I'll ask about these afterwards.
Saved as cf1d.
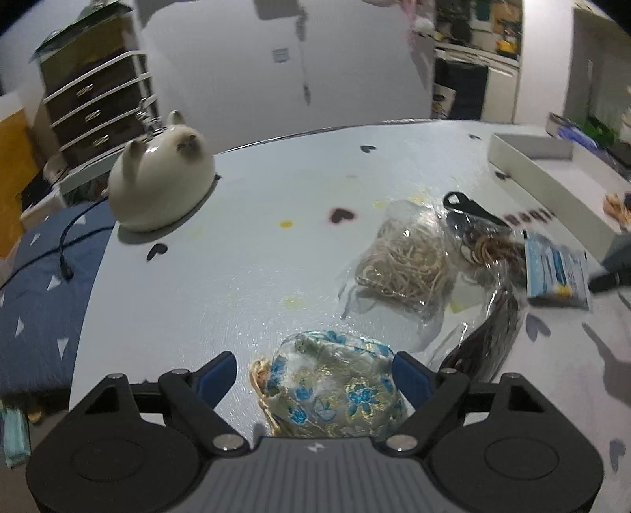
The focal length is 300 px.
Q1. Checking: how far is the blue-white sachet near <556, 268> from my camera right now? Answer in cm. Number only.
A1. 21.9

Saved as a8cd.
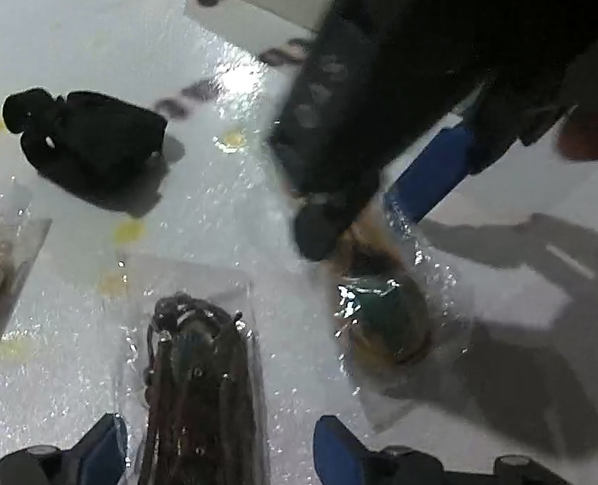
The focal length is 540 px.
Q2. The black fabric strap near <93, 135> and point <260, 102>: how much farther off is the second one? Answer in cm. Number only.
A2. 6.4

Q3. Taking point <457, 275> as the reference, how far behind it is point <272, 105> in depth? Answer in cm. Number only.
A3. 7.0

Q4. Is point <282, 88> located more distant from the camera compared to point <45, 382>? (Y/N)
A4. Y

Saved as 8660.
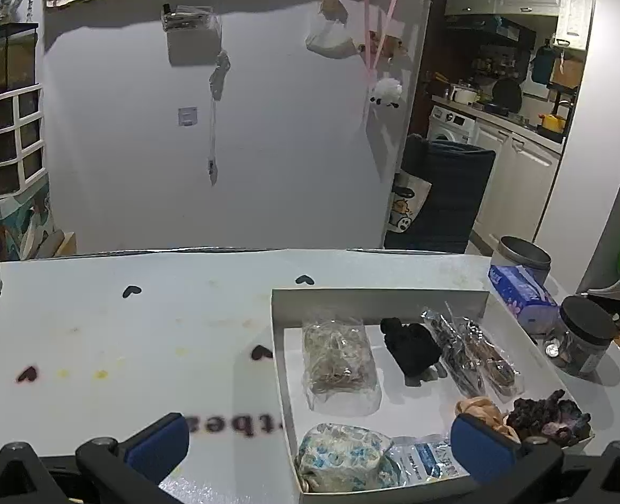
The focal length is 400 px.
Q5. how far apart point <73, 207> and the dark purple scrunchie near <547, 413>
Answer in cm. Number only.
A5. 134.9

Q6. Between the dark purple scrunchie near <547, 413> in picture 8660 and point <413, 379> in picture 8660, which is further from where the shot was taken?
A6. point <413, 379> in picture 8660

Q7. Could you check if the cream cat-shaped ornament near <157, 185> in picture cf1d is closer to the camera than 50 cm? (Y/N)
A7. Y

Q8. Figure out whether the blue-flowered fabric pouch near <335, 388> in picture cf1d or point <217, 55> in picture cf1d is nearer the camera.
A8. blue-flowered fabric pouch near <335, 388> in picture cf1d

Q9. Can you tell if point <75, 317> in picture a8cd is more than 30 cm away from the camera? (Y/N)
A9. N

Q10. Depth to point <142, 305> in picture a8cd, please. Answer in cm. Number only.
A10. 20.6

